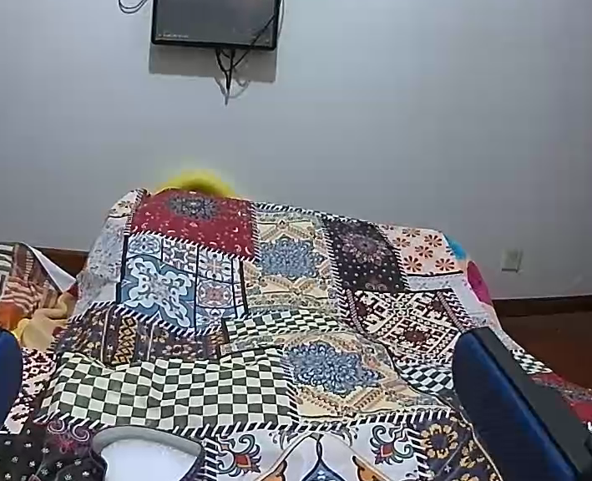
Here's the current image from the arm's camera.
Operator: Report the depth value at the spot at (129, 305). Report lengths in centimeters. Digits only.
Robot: 74.0
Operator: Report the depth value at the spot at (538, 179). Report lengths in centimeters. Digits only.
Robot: 189.0
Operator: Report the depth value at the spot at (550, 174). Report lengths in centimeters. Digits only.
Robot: 188.9
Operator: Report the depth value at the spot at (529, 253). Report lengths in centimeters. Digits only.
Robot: 200.7
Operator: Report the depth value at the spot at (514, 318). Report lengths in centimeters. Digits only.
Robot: 208.5
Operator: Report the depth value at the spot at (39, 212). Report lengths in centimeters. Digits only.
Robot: 169.2
